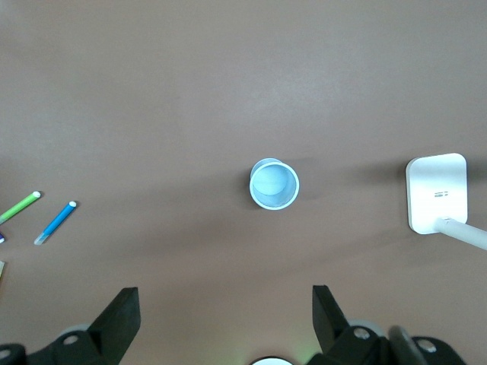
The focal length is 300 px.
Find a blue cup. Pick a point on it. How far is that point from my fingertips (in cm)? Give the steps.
Where the fingertips would meet: pixel (225, 290), depth ≈ 16.4 cm
Blue cup: pixel (275, 182), depth ≈ 62.4 cm
Forward = object depth - fingertip depth = 62.4 - 16.4 = 46.0 cm
Right of the fingertips ≈ 7.4 cm
Down from the fingertips ≈ -6.3 cm
Distance = √(forward² + right² + down²) = √(46.0² + 7.4² + (-6.3)²) = 47.0 cm
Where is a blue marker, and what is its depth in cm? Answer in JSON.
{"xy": [65, 213], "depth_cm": 64.0}
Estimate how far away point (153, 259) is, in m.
0.667
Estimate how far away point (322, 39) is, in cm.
58.4
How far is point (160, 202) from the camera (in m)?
0.644
